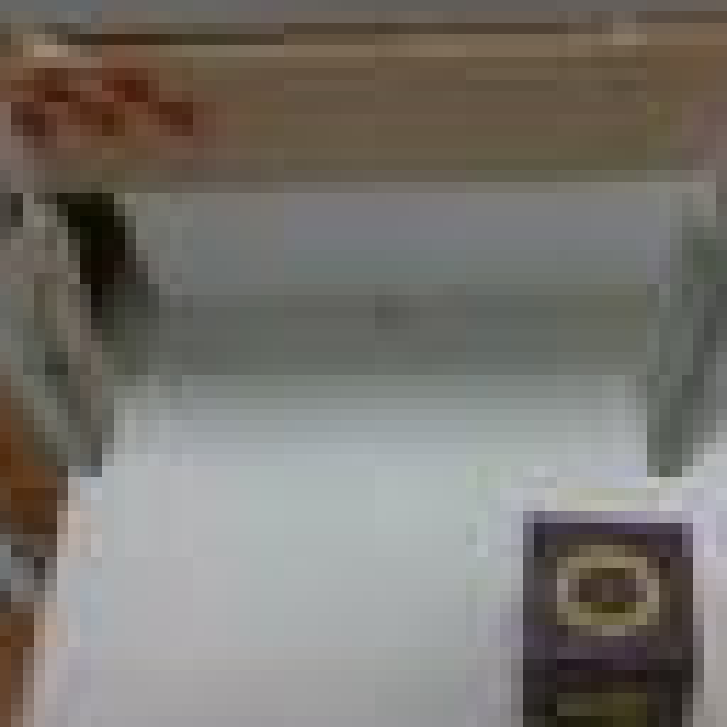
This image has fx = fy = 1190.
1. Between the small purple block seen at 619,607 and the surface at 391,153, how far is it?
108 mm
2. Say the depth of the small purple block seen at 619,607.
241 mm
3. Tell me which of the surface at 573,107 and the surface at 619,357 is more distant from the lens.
The surface at 619,357
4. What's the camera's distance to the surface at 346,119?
253 mm
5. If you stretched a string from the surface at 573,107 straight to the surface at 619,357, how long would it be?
95 mm
